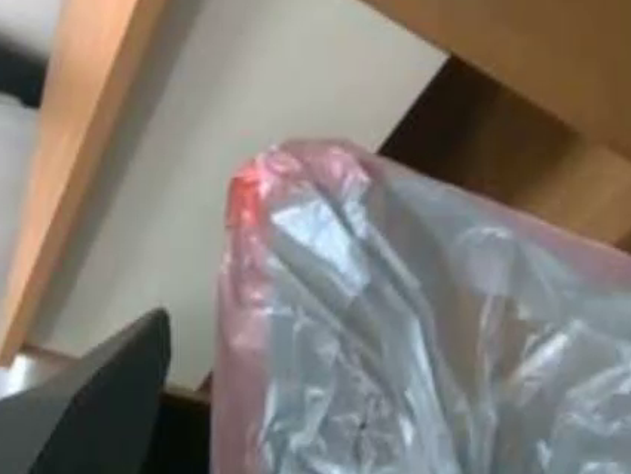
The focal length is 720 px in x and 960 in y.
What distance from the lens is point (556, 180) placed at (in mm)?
593

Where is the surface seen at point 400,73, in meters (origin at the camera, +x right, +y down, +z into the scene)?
(0.051, -0.073, 0.426)

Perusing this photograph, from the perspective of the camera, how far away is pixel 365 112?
445mm

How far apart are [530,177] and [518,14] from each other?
18.0cm

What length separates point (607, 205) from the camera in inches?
21.21

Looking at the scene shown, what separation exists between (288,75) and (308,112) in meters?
0.026

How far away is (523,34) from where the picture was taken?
0.455 meters

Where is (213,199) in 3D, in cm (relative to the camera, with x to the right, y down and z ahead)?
(-6.6, -1.8, 48.9)

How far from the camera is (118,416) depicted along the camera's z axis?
4.30 inches

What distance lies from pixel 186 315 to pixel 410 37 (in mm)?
264

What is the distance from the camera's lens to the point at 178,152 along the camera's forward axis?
0.456 m

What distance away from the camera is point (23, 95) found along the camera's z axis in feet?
2.917

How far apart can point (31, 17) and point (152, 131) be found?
1.538ft

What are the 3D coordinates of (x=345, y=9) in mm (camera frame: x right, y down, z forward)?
(17, -93, 394)

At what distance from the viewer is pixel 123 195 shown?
47.9cm

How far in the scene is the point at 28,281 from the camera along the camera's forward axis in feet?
1.695

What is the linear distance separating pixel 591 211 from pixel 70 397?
518mm

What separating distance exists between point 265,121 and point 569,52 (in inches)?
8.34
